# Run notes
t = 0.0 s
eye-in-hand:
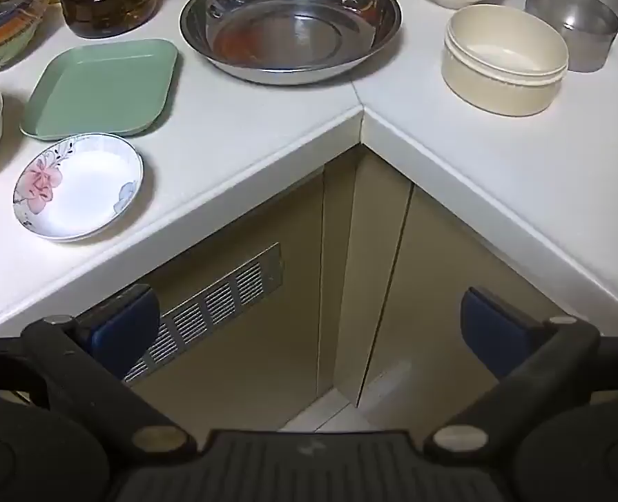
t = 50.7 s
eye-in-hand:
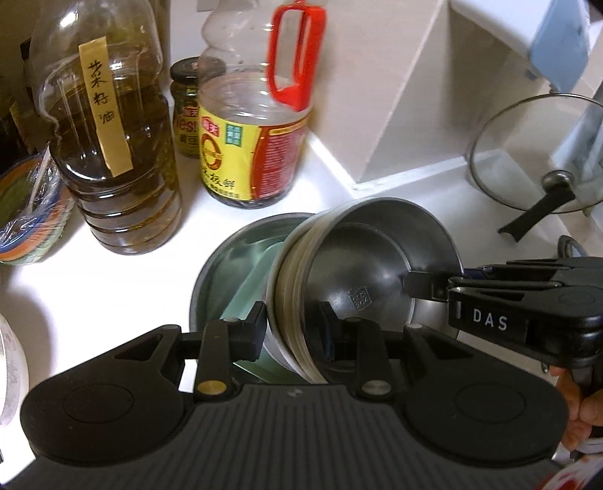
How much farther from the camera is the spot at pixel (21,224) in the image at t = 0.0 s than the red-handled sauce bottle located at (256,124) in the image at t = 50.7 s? 9.6 centimeters
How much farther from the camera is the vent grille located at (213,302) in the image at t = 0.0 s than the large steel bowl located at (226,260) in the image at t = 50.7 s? 26.0 centimeters
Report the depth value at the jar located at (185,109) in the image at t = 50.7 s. ~28.3 centimeters
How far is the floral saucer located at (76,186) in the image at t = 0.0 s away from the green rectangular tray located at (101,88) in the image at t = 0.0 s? ~12.6 centimeters
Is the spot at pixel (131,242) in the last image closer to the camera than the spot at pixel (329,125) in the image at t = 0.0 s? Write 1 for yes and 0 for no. 1
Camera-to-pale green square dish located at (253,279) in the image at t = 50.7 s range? ~26.3 centimeters
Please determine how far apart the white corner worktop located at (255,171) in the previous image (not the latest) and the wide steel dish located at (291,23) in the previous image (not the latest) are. ~21.0 centimeters
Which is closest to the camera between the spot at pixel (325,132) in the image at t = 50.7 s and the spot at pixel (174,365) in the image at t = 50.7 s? the spot at pixel (174,365) in the image at t = 50.7 s
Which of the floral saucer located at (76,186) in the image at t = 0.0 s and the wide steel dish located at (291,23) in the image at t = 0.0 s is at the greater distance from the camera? the wide steel dish
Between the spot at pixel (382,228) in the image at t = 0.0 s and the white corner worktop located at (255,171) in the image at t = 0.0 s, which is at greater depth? the spot at pixel (382,228) in the image at t = 0.0 s
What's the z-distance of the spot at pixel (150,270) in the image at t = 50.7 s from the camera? ~25.9 centimeters
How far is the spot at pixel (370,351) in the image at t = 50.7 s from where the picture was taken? ~7.7 centimeters
